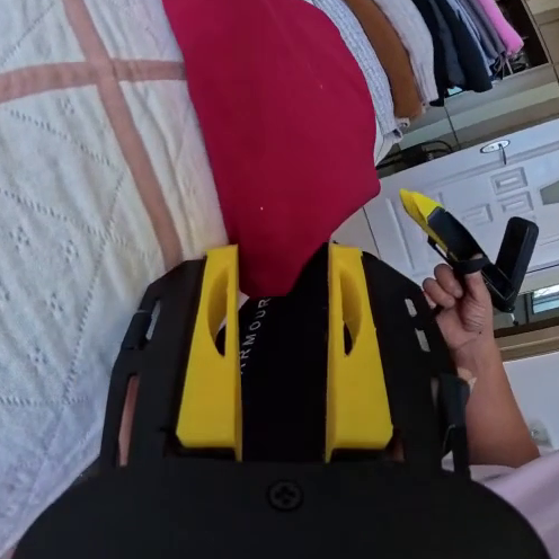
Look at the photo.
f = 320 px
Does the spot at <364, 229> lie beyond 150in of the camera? no
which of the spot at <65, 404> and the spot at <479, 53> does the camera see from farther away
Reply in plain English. Measured from the camera, the farther of the spot at <65, 404> and the spot at <479, 53> is the spot at <479, 53>.
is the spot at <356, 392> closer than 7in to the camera yes
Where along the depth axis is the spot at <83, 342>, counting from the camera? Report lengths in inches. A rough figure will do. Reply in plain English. In this image, the depth of the spot at <83, 342> is roughly 4in.
